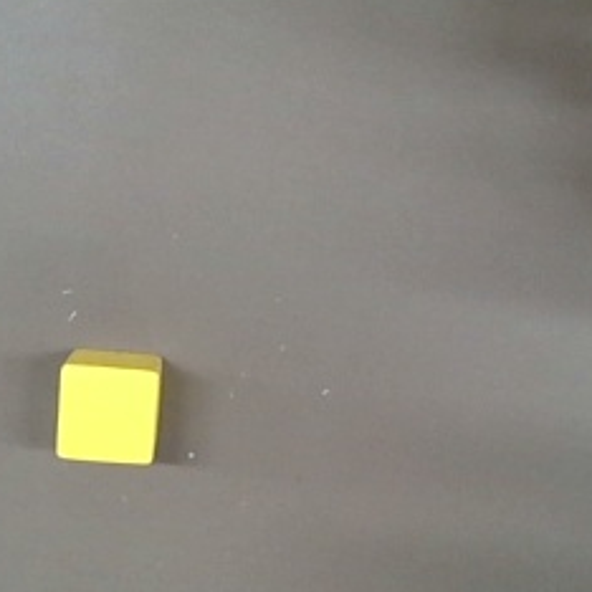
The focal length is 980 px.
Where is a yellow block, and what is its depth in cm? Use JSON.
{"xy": [107, 385], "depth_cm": 48.7}
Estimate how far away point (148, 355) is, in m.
0.541
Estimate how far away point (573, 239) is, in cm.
54.0
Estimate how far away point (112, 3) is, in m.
0.521
